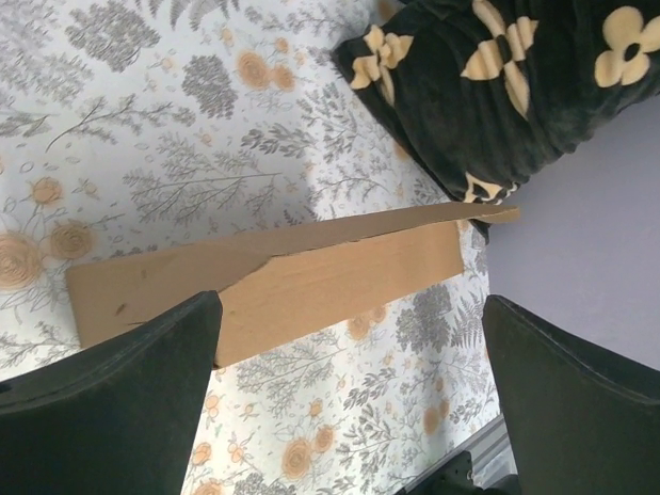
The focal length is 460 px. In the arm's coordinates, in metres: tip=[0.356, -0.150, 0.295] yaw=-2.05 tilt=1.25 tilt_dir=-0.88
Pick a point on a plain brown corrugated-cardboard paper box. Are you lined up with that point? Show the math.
Plain brown corrugated-cardboard paper box: at (253, 266)
Spot straight below the gripper: (60, 316)
Offset right in the image ≈ -0.005 m (as if seen from straight overhead; perspective puts the point's pixel right of the landing spot)
Offset up in the image ≈ 0.016 m
Image right, in the arm's axes = (cos(yaw), sin(yaw)) = (cos(-2.05), sin(-2.05)) = (-0.461, -0.887)
Image up, in the arm's axes = (-sin(yaw), cos(yaw)) = (0.887, -0.461)
Move = offset right × image right + offset up × image up = -0.005 × (-0.461, -0.887) + 0.016 × (0.887, -0.461) = (0.016, -0.003) m
New position = tip + move = (0.356, -0.150) + (0.016, -0.003) = (0.372, -0.153) m
Distance to move = √(0.016² + (-0.003)²) = 0.016 m
Lined up (within 0.02 m)? 0.016 < 0.02, so yes
